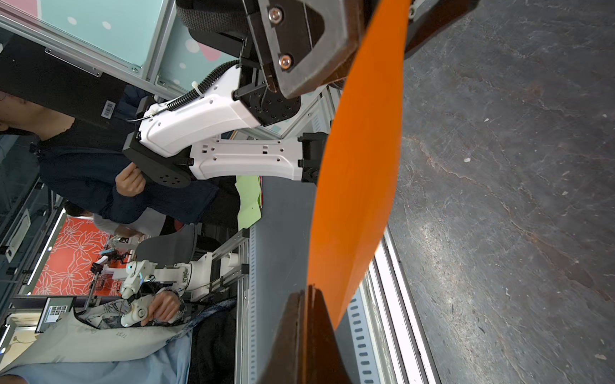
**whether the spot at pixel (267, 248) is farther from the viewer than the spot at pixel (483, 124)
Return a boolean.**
true

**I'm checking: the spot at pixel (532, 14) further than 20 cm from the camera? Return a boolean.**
true

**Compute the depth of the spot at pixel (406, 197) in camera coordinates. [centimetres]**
The camera depth at the spot at pixel (406, 197) is 42.0 cm.

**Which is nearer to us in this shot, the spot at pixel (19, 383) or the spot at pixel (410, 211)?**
Between the spot at pixel (410, 211) and the spot at pixel (19, 383), the nearer to the camera turns out to be the spot at pixel (410, 211).

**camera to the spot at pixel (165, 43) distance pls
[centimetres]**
From the viewpoint of this photo, the spot at pixel (165, 43) is 50.5 cm away.

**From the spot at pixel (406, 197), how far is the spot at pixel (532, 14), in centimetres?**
Measured in 3D, the distance from the spot at pixel (406, 197) to the spot at pixel (532, 14) is 29.6 cm.

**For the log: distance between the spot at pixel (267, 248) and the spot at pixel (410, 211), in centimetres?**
The distance of the spot at pixel (267, 248) from the spot at pixel (410, 211) is about 45.1 cm.

